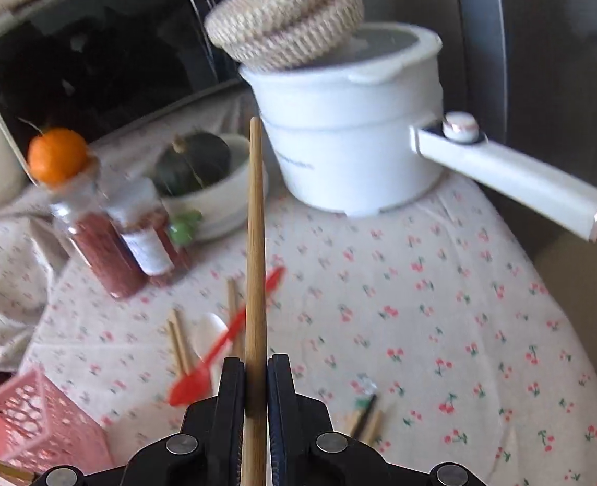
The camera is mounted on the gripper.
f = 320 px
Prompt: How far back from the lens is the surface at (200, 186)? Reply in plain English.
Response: 45 cm, roughly.

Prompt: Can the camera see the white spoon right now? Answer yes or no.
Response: Yes

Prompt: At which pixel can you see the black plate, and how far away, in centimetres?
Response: I can't see the black plate here.

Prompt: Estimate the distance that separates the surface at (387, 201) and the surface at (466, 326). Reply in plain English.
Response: About 18 cm, straight-line.

